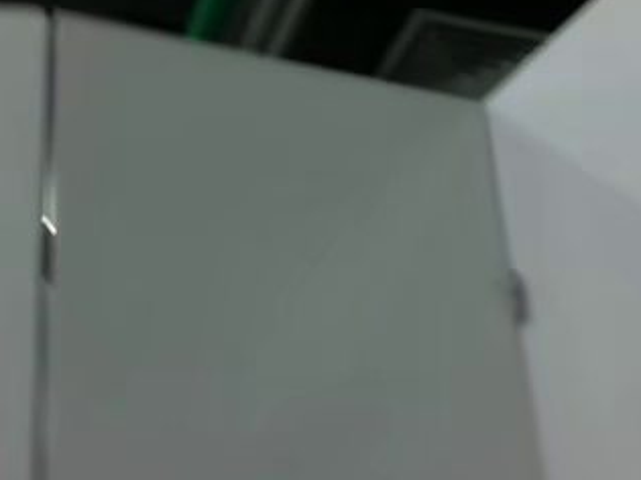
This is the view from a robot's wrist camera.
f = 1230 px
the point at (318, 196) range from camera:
37.8 inches.
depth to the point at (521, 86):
41.3 inches.
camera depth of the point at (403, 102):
40.6 inches.
